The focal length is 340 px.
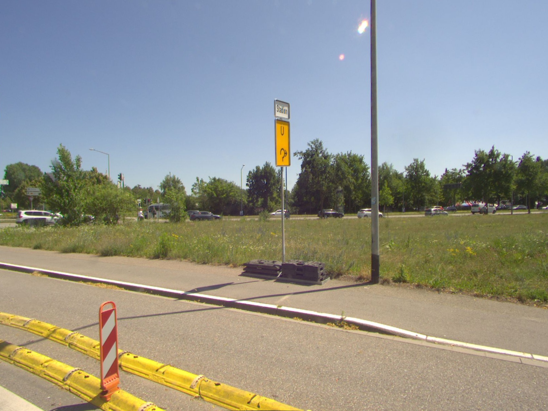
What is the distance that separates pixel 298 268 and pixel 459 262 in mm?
3930

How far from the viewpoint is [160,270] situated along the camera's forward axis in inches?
316

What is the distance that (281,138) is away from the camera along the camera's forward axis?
274 inches

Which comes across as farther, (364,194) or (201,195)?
(364,194)

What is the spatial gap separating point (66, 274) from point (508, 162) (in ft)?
204

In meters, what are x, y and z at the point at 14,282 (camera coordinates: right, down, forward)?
(-5.85, 1.66, 7.35)

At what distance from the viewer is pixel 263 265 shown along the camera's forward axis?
7095mm

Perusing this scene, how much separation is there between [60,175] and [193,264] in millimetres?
20193

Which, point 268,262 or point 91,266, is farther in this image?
point 91,266

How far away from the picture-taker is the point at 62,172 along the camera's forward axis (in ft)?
77.7

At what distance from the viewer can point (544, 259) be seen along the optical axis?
8461mm

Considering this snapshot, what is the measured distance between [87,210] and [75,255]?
1576 cm

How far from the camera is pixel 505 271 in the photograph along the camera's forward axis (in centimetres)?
681

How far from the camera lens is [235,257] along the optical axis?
8473mm

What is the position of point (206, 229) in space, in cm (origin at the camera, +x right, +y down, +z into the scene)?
(-451, 153, 2211)

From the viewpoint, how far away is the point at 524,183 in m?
57.9

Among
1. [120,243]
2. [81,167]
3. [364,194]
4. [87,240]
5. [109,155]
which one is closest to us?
[120,243]

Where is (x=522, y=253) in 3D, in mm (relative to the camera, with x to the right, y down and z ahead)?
(6101, 1145, 8473)

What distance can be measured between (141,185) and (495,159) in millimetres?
58680

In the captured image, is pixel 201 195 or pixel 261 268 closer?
pixel 261 268

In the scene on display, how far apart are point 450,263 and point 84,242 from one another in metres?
11.5

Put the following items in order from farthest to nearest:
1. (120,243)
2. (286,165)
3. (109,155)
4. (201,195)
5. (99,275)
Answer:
(201,195) → (109,155) → (120,243) → (99,275) → (286,165)

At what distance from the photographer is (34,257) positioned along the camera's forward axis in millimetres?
10445
